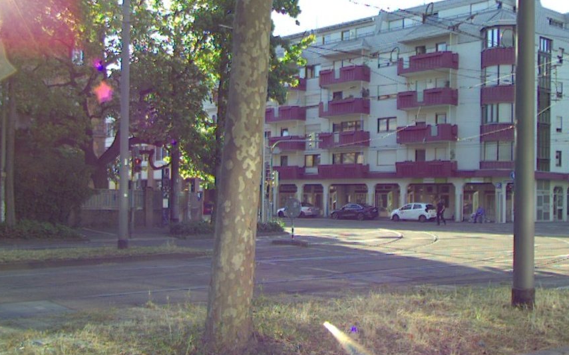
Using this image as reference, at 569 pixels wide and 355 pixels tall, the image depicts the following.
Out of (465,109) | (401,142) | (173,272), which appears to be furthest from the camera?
(401,142)

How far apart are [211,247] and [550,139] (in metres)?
56.6

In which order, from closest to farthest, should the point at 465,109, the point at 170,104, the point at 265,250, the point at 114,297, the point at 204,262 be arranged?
the point at 204,262 → the point at 114,297 → the point at 265,250 → the point at 170,104 → the point at 465,109

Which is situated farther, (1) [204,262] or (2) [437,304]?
(2) [437,304]

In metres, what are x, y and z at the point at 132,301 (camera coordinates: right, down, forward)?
(-2.20, 1.72, 9.25)

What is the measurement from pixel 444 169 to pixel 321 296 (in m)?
46.1

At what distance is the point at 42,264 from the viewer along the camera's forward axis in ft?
43.3

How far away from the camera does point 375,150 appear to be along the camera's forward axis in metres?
58.8

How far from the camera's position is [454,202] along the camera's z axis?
53.9m

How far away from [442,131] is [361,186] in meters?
12.9

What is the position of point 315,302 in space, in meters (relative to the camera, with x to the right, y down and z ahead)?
(0.36, 1.43, 7.83)

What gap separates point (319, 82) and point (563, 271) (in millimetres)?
49151

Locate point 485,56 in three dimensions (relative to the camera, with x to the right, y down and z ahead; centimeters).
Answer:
(1513, -884, 5175)

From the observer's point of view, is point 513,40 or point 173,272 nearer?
point 513,40

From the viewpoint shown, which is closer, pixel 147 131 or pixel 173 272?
pixel 173 272

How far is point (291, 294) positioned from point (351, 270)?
4520mm

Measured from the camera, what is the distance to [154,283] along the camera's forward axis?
10.9 metres

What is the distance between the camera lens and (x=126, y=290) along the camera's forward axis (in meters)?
10.0

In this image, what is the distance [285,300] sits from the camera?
832 centimetres

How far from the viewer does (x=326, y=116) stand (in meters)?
62.3

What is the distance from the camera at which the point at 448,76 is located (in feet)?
176

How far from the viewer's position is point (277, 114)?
6480 centimetres

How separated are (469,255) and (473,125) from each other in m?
37.3
